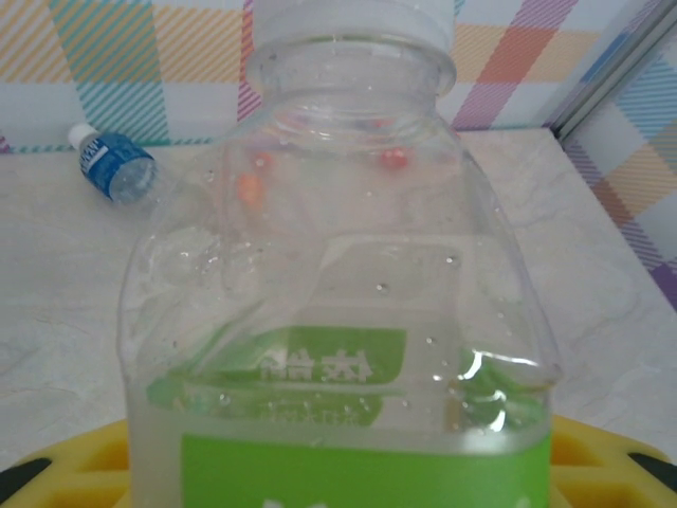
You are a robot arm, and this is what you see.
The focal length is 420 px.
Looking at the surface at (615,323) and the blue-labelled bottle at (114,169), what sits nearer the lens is the blue-labelled bottle at (114,169).
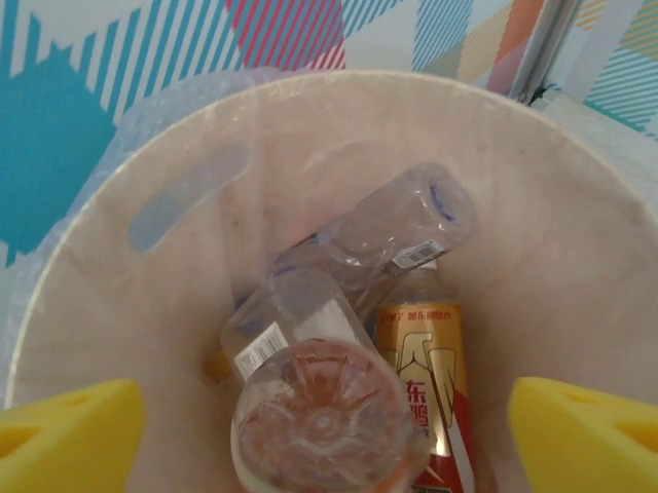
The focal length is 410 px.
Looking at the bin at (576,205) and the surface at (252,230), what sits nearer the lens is the bin at (576,205).
